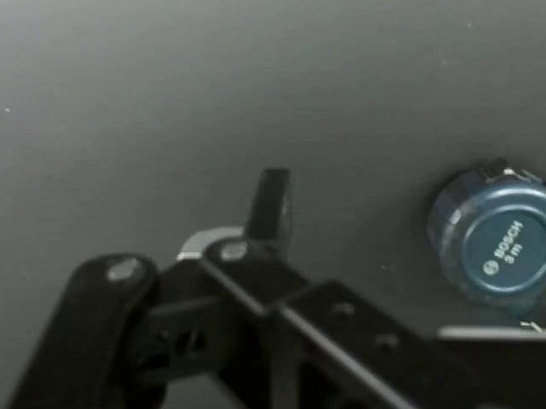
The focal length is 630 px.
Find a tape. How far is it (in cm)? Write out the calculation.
Position in the image: (508, 245)
Endpoints: (460, 290), (537, 176)
Span in the image = √((537 - 460)² + (290 - 176)²) = 138 px
True span ≈ 5.9 cm
Distance from the camera = focal length · true span / span in the image = 630 · 5.9 / 138 = 26.9 cm
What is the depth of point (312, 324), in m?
0.089
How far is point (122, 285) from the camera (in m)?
0.103
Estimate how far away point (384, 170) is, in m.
0.291
